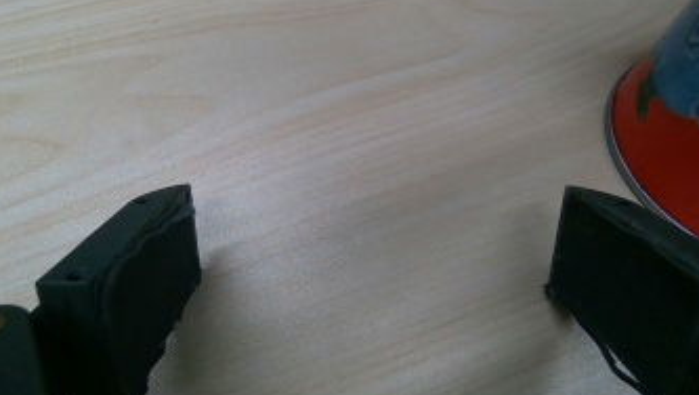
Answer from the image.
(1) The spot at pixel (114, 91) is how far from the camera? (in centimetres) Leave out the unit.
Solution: 12.9
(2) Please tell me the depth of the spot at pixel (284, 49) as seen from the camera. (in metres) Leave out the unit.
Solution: 0.137
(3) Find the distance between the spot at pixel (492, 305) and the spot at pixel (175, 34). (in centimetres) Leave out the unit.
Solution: 12.0
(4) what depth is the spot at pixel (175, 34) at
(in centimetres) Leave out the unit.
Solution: 13.9
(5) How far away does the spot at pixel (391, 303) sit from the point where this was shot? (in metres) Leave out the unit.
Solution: 0.103
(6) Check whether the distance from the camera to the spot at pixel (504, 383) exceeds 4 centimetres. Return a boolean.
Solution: True
